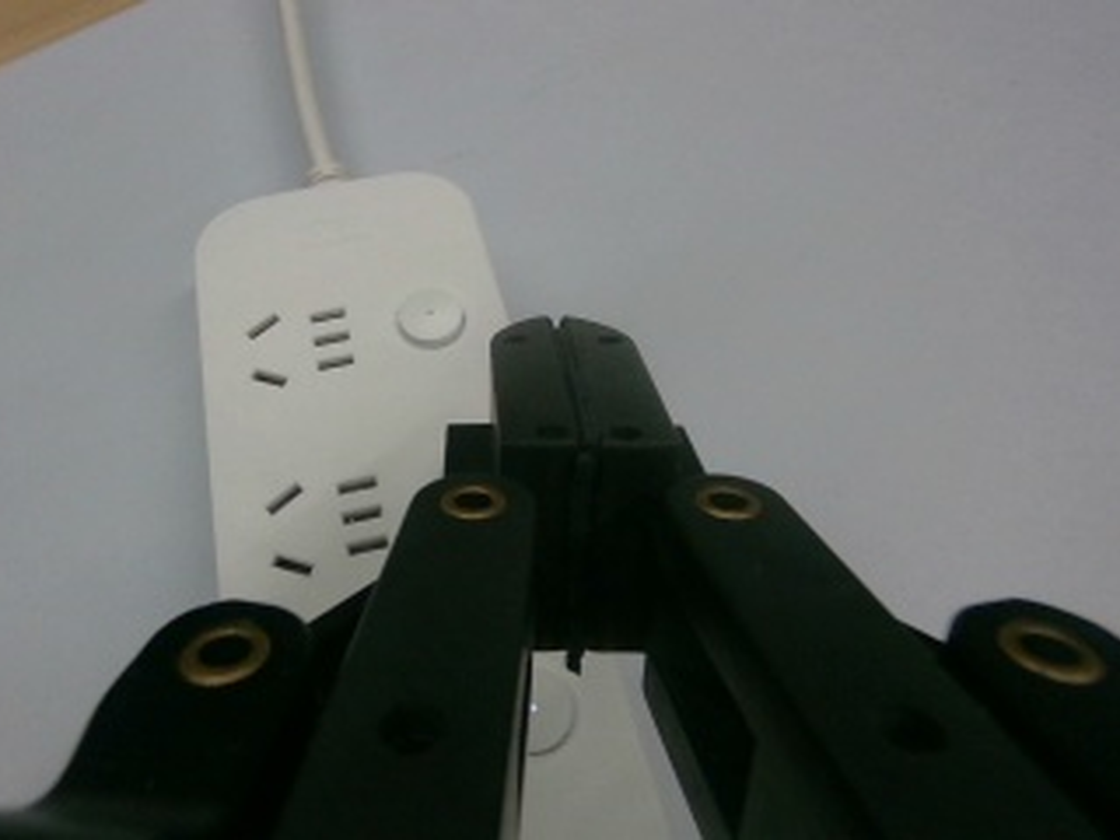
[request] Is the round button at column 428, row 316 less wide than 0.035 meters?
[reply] yes
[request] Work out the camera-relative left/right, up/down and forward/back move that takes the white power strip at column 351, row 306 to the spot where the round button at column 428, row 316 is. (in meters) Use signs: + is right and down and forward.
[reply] 0.017, 0.003, -0.003
